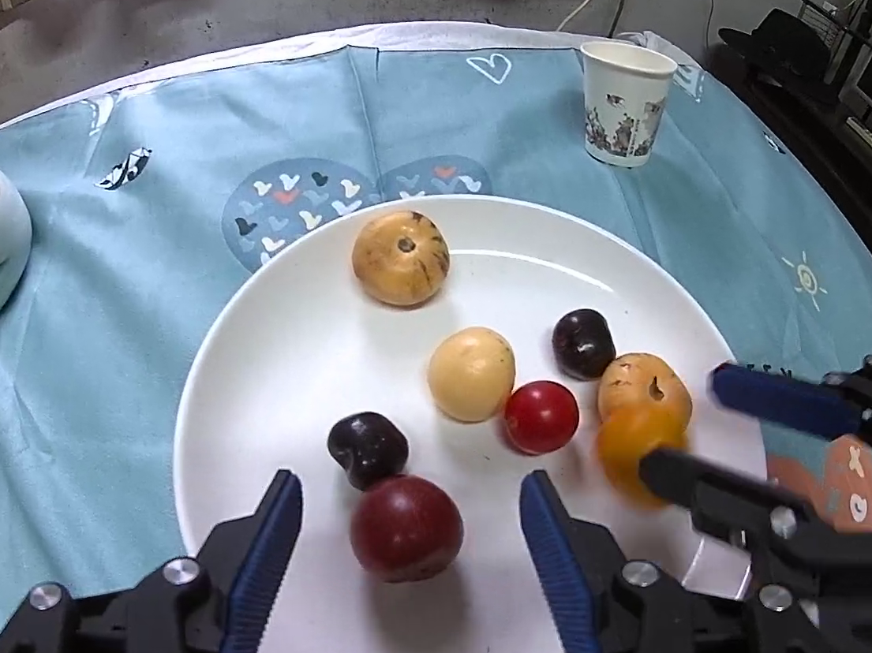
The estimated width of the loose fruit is 38 millimetres.
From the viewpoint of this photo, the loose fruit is 149 millimetres away.
